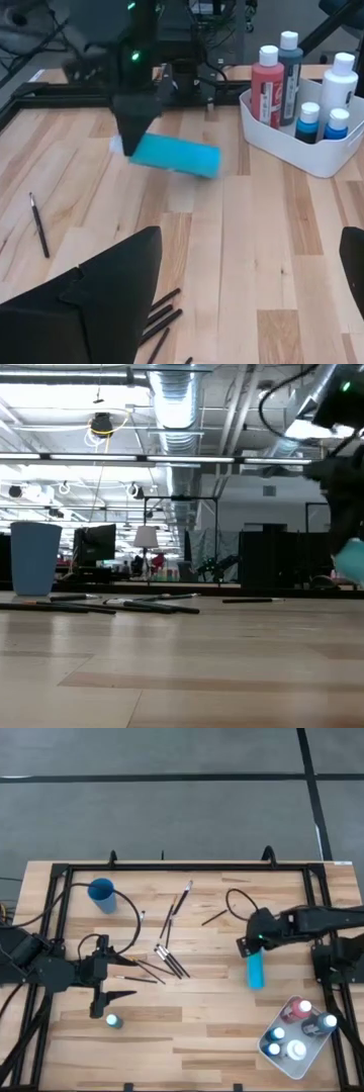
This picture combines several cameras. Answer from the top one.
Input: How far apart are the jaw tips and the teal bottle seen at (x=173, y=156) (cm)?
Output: 37.0
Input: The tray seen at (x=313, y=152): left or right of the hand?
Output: right
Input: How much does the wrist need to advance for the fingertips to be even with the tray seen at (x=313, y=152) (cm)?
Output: 38.7
